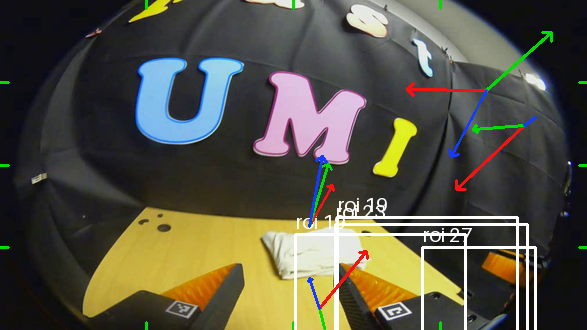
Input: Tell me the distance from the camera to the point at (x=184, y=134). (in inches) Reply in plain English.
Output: The distance from the camera to the point at (x=184, y=134) is 17.6 in.
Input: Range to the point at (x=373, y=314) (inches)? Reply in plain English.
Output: The distance from the camera to the point at (x=373, y=314) is 2.4 in.
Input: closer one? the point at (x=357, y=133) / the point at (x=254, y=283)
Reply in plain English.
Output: Between the point at (x=357, y=133) and the point at (x=254, y=283), the lens is nearest to the point at (x=254, y=283).
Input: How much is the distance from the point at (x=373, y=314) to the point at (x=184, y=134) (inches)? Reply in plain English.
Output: A straight line from the point at (x=373, y=314) to the point at (x=184, y=134) would be 21.6 in long.
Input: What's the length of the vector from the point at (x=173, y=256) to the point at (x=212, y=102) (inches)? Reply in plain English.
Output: The 3D distance between the point at (x=173, y=256) and the point at (x=212, y=102) comes to 21.4 in.
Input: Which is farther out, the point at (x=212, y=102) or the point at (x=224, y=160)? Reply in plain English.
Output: Ranking the point at (x=212, y=102) and the point at (x=224, y=160) by depth, the farther comes out as the point at (x=224, y=160).
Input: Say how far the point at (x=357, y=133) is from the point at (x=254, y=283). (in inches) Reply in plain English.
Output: The segment joining the point at (x=357, y=133) and the point at (x=254, y=283) has a length of 24.5 in.
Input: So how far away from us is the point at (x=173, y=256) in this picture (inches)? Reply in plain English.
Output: The scene depth at the point at (x=173, y=256) is 16.9 in.
